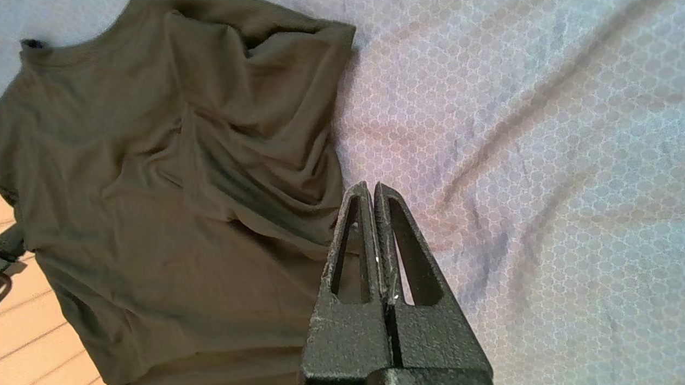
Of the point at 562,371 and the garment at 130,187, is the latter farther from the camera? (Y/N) Y.
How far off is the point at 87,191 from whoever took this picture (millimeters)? 396 mm.
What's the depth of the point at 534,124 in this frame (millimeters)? 215 mm.
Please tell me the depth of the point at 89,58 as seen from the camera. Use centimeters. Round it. 33 cm.
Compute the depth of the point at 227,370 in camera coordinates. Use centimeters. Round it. 36 cm.
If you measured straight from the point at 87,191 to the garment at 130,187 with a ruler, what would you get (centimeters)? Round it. 9 cm.
